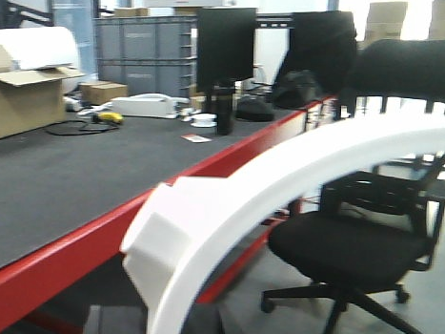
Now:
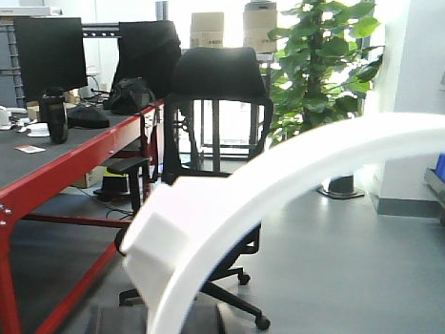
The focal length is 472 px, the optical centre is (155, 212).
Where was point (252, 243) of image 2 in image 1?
[422, 259]
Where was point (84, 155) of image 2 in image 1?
[246, 147]
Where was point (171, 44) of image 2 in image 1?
[347, 36]
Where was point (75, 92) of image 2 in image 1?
[239, 83]
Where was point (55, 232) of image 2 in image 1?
hidden
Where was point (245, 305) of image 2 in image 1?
[405, 327]
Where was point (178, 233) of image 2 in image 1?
moved
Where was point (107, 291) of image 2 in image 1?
[248, 287]
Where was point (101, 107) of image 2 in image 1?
[263, 99]
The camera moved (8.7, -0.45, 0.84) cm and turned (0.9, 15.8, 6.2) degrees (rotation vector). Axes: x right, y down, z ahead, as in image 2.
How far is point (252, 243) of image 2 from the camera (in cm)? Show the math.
In image 1: (422, 259)
Lens distortion: small
Without the rotation = (422, 259) rotated by (-0.9, -15.8, -6.2) degrees = (274, 242)
Parallax in x = 274 - 252 = 22 px
Pixels from centre = 274 - 155 = 119 px
Depth = (focal length × move right - pixels from centre × move ahead) / parallax = (472 × 8.7 - 119 × 0.84) / 22 = (4106.4 - 99.96) / 22 = 4006.44 / 22 = 182.1 cm
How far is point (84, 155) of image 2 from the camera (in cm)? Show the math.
In image 1: (246, 147)
Lens distortion: small
Without the rotation = (246, 147) rotated by (-0.9, -15.8, -6.2) degrees = (108, 153)
Parallax in x = 108 - 84 = 24 px
Pixels from centre = 108 - 155 = -47 px
Depth = (focal length × move right - pixels from centre × move ahead) / parallax = (472 × 8.7 - (-47) × 0.84) / 24 = (4106.4 - (-39.48)) / 24 = 4145.88 / 24 = 172.7 cm
